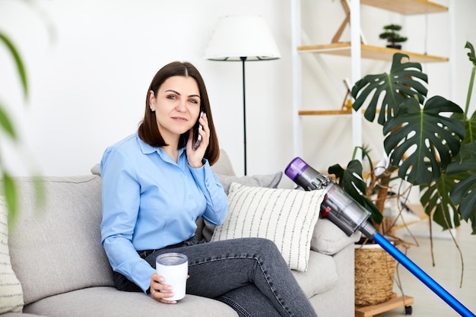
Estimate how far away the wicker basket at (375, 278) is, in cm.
290.2
